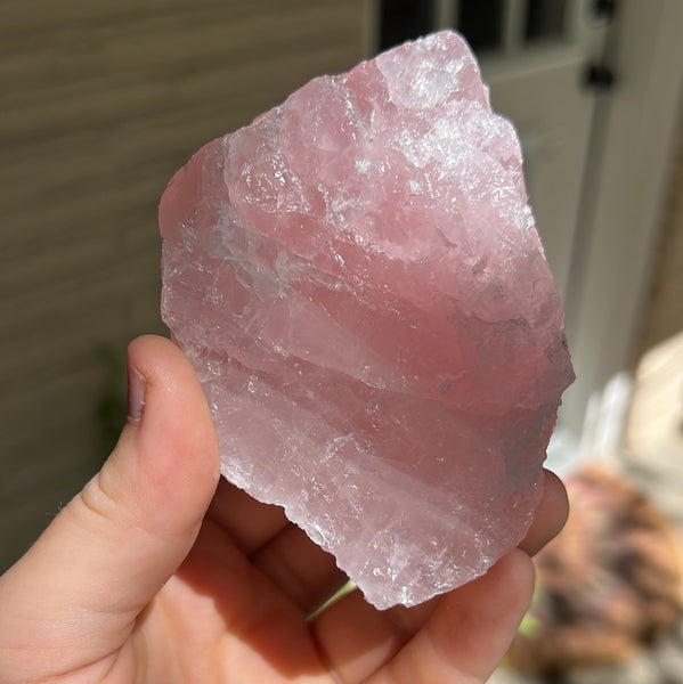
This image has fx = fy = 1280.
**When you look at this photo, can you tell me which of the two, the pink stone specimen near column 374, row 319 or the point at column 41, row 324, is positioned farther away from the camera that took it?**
The point at column 41, row 324 is deeper.

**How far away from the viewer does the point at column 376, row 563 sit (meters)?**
The point at column 376, row 563 sits about 0.279 m away.

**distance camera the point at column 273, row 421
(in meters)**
The depth is 0.284 m.

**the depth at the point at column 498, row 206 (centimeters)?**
Maybe 27.6 cm.

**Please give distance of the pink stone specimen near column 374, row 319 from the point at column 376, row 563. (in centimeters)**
5.3 cm

